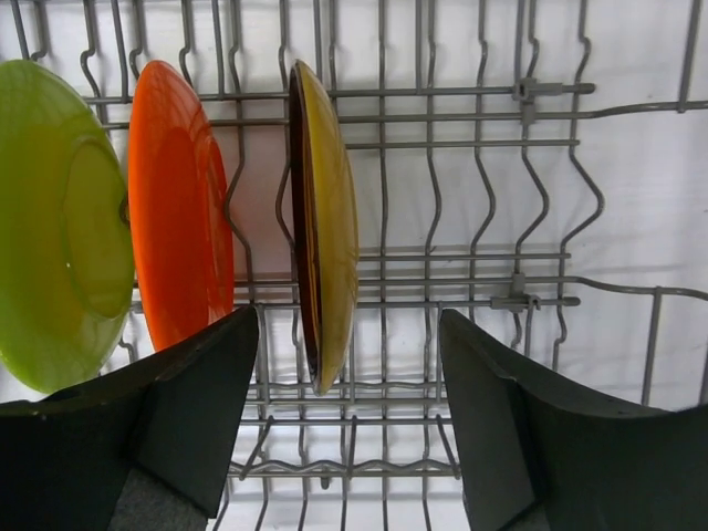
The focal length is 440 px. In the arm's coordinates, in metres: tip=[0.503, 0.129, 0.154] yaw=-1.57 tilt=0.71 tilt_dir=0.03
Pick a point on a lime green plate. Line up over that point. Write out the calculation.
Lime green plate: pixel (55, 232)
Where the gripper would land: (349, 305)
Error right in the image ~ -0.114 m
Error up in the image ~ 0.027 m
Image right, in the arm's axes = (cos(yaw), sin(yaw)) = (cos(-1.57), sin(-1.57)) = (0.001, -1.000)
Image up, in the arm's axes = (-sin(yaw), cos(yaw)) = (1.000, 0.001)
Move = error right * image right + error up * image up = -0.114 * (0.001, -1.000) + 0.027 * (1.000, 0.001) = (0.027, 0.114) m
Target = tip + move = (0.503, 0.129) + (0.027, 0.114) = (0.530, 0.243) m
Distance to move = sqrt(0.027**2 + 0.114**2) = 0.117 m
Lined up to begin with (within 0.02 m)? 0.117 >= 0.02, so no
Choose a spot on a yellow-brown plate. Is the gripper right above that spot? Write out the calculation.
Yellow-brown plate: pixel (331, 221)
Where the gripper would land: (349, 305)
Error right in the image ~ -0.005 m
Error up in the image ~ 0.033 m
Image right, in the arm's axes = (cos(yaw), sin(yaw)) = (cos(-1.57), sin(-1.57)) = (0.001, -1.000)
Image up, in the arm's axes = (-sin(yaw), cos(yaw)) = (1.000, 0.001)
Move = error right * image right + error up * image up = -0.005 * (0.001, -1.000) + 0.033 * (1.000, 0.001) = (0.033, 0.005) m
Target = tip + move = (0.503, 0.129) + (0.033, 0.005) = (0.536, 0.134) m
Distance to move = sqrt(0.033**2 + 0.005**2) = 0.033 m
Lined up (within 0.02 m)? 0.033 >= 0.02, so no
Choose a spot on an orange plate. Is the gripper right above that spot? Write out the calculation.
Orange plate: pixel (177, 210)
Where the gripper would land: (349, 305)
Error right in the image ~ -0.061 m
Error up in the image ~ 0.036 m
Image right, in the arm's axes = (cos(yaw), sin(yaw)) = (cos(-1.57), sin(-1.57)) = (0.001, -1.000)
Image up, in the arm's axes = (-sin(yaw), cos(yaw)) = (1.000, 0.001)
Move = error right * image right + error up * image up = -0.061 * (0.001, -1.000) + 0.036 * (1.000, 0.001) = (0.036, 0.061) m
Target = tip + move = (0.503, 0.129) + (0.036, 0.061) = (0.539, 0.190) m
Distance to move = sqrt(0.036**2 + 0.061**2) = 0.071 m
Lined up (within 0.02 m)? 0.071 >= 0.02, so no
